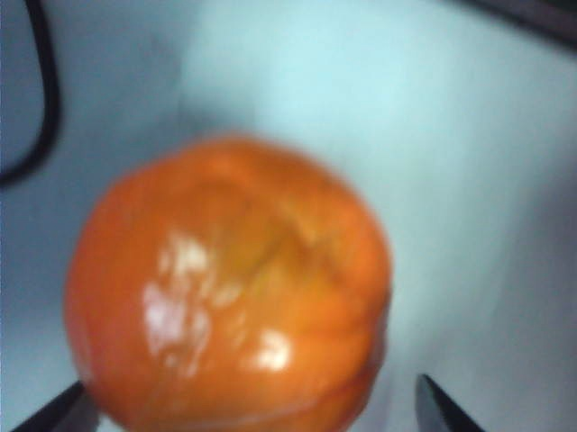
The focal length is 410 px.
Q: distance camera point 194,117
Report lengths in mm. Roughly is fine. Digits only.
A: 144
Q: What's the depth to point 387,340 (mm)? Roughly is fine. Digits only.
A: 154
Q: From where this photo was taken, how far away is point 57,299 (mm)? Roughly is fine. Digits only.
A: 142
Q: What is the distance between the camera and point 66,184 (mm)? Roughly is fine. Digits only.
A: 141
